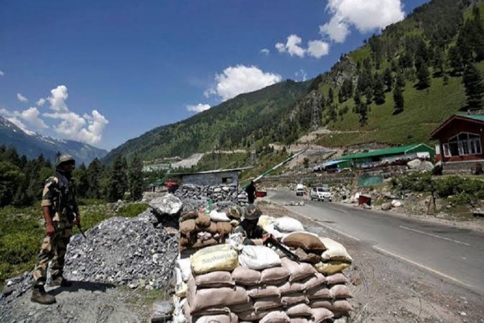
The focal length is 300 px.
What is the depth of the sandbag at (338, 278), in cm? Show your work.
Endpoints: (325, 281), (347, 279)
Real size ≈ 39.3 cm
Size in the image = √((347 - 325)² + (281 - 279)²) = 22 px
Distance = focal length × real size / size in the image = 300 × 39.3 / 22 = 535.9 cm
